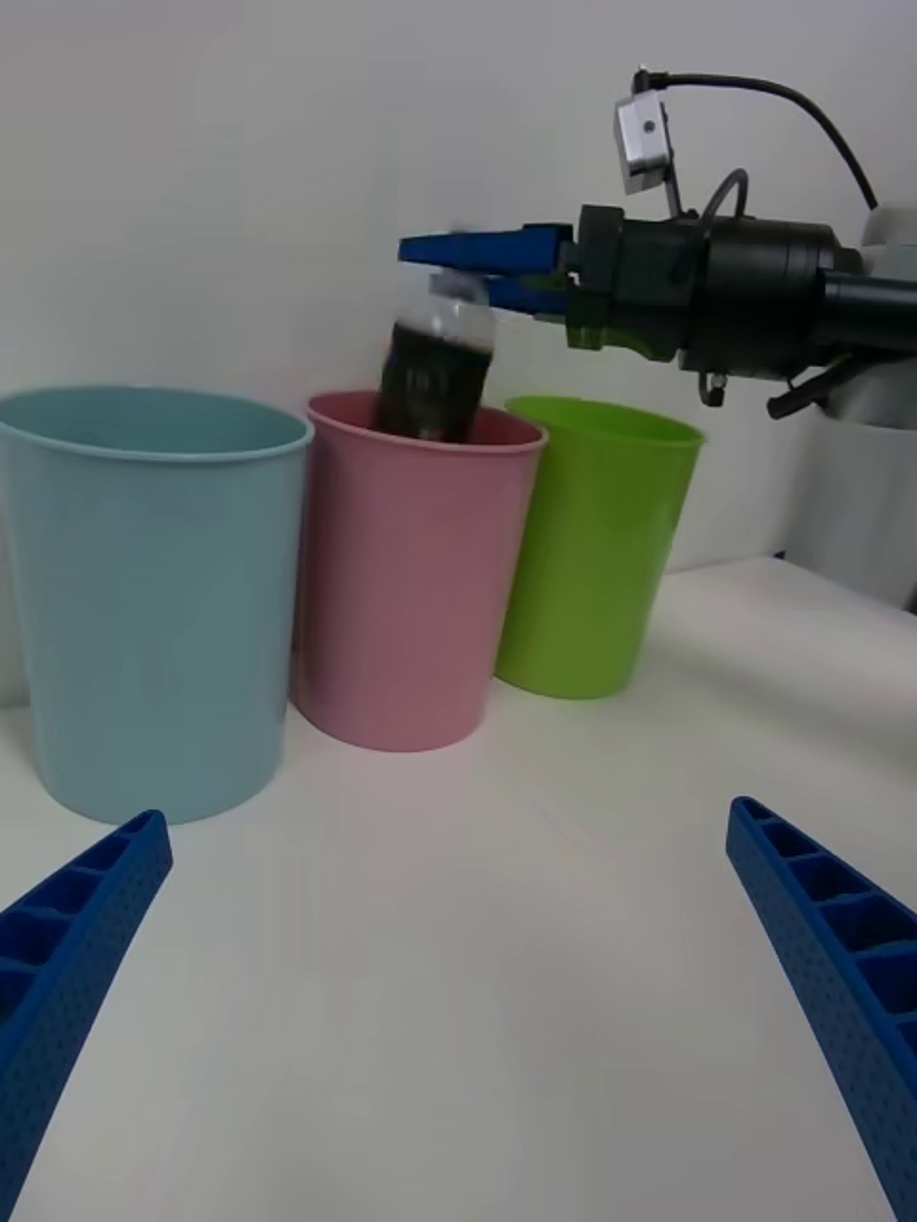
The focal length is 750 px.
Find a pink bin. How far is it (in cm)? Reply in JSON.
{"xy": [405, 579], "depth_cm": 44.7}
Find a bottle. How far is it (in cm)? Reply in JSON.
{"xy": [440, 354], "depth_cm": 44.5}
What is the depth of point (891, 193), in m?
0.869
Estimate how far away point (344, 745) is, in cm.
50.2
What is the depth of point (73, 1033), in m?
0.106
